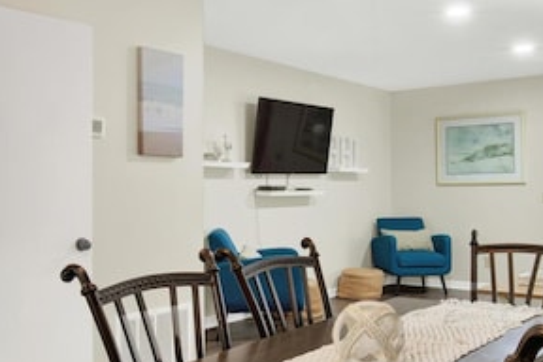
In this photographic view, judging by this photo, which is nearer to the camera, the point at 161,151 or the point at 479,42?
the point at 161,151

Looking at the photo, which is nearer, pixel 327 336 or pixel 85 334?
pixel 327 336

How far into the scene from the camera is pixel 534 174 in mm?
6838

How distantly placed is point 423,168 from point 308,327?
5789 mm

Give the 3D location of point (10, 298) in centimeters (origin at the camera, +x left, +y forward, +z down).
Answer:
(116, 294, 53)

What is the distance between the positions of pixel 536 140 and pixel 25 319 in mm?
5621

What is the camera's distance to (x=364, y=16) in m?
4.54

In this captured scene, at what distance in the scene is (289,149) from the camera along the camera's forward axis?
621 centimetres

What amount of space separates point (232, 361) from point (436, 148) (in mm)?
6233

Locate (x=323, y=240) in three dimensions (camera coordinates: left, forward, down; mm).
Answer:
(-558, 6817, 630)

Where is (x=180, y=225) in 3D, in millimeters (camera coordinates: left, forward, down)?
(522, 3768, 257)

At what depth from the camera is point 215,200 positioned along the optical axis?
569cm

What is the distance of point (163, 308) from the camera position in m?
3.63

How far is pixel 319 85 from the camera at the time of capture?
22.4 feet

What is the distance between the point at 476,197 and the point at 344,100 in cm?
187

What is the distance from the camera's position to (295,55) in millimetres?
5923

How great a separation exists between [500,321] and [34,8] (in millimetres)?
2499

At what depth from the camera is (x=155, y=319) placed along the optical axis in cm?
358

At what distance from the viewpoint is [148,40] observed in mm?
3627

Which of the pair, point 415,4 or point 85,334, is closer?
point 85,334

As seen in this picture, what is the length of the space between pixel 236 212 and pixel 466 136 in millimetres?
3047

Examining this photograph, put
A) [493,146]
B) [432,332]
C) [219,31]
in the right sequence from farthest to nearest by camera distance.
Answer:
[493,146], [219,31], [432,332]

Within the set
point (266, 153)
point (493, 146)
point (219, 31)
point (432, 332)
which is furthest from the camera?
point (493, 146)
